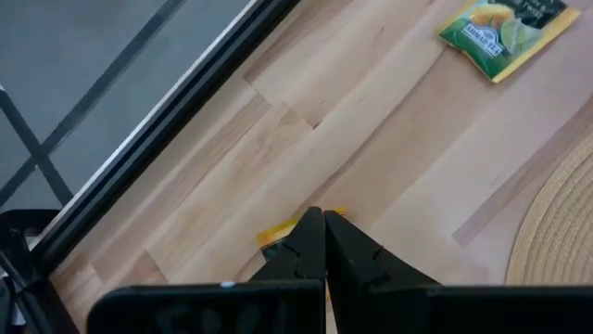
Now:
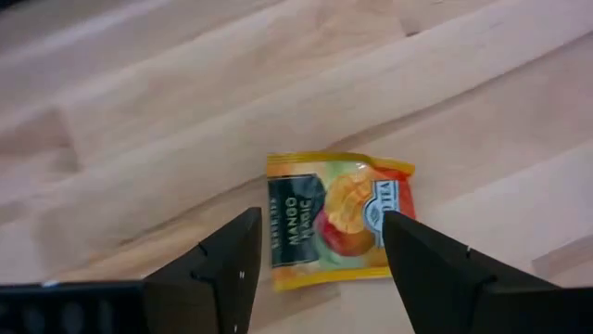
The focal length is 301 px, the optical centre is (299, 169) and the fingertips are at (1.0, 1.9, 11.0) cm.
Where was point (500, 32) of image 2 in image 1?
[367, 102]
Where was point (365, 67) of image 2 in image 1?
[296, 157]
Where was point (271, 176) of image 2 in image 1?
[265, 245]
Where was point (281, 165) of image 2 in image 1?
[267, 237]
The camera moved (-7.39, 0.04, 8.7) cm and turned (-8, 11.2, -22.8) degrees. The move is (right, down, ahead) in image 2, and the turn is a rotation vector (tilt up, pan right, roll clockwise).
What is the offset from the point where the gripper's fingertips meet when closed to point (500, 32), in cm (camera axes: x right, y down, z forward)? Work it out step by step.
In image 1: (367, 102)
Lens distortion: small
With the camera's turn undone = (367, 102) rotated by (8, -11.2, 22.8) degrees = (339, 81)
Shift in x = 339 - 500 = -161 px
Pixels from centre = 339 - 299 = 40 px
Depth = (focal length × move right - pixels from centre × move ahead) / shift = (301 × (-7.39) - 40 × 8.7) / (-161) = (-2224.39 - 348) / (-161) = -2572.39 / (-161) = 16.0 cm
Right of the camera ≈ 10.9 cm
Down from the camera ≈ -7.4 cm
Offset = (right, down, depth) - fingertips = (10.9, -7.4, 16.0) - (1.0, 1.9, 11.0) = (9.9, -9.3, 5.0) cm
Would the fingertips close on that exact spot? no
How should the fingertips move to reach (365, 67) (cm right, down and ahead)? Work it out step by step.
In image 1: (296, 157)
Lens distortion: small
With the camera's turn undone = (296, 157) rotated by (8, -11.2, 22.8) degrees = (251, 103)
Shift in x = 251 - 365 = -114 px
Pixels from centre = 251 - 299 = -48 px
Depth = (focal length × move right - pixels from centre × move ahead) / shift = (301 × (-7.39) - (-48) × 8.7) / (-114) = (-2224.39 - (-417.6)) / (-114) = -1806.79 / (-114) = 15.8 cm
Right of the camera = (x - centre x) × depth / focal length = (365 - 299) × 15.8 / 301 = 3.5 cm
Down from the camera = (y - centre y) × depth / focal length = (67 - 169) × 15.8 / 301 = -5.4 cm
Offset = (right, down, depth) - fingertips = (3.5, -5.4, 15.8) - (1.0, 1.9, 11.0) = (2.5, -7.3, 4.8) cm
Would the fingertips close on that exact spot? no
